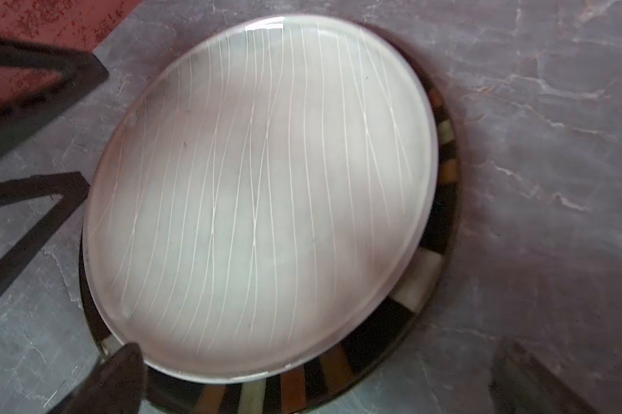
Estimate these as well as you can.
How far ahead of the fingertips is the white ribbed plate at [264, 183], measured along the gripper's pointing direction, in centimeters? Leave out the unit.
11.5
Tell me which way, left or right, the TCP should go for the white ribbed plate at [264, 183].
left
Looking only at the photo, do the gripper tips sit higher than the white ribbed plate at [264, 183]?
no
